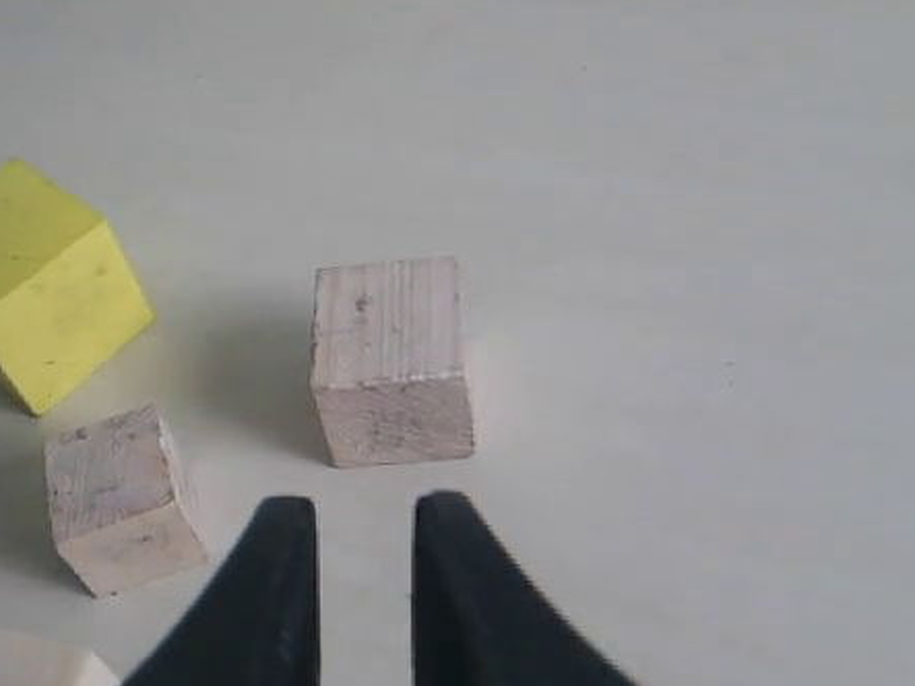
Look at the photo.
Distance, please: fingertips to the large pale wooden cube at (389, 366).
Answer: 0.199 metres
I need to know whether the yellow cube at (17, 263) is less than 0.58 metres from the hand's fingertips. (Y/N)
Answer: Y
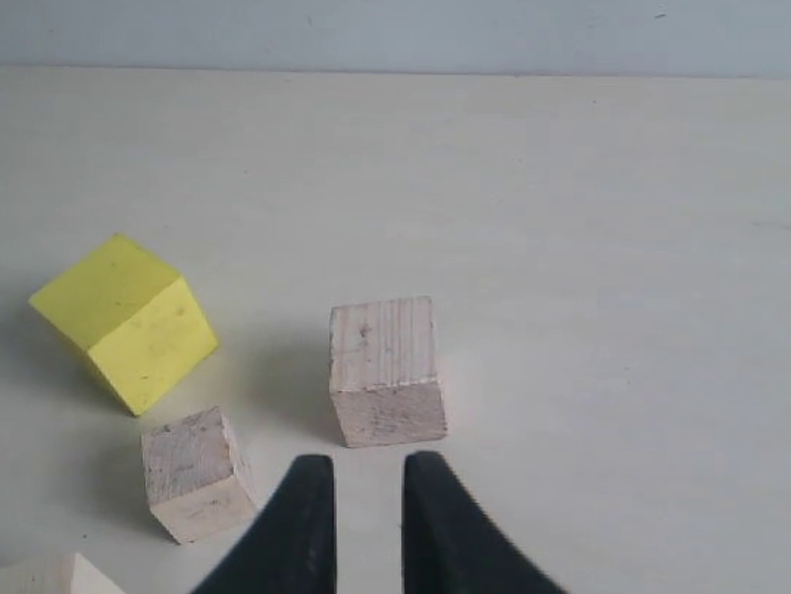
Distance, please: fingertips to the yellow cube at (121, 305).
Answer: 0.279 metres
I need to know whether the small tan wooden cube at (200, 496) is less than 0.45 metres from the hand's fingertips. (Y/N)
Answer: Y
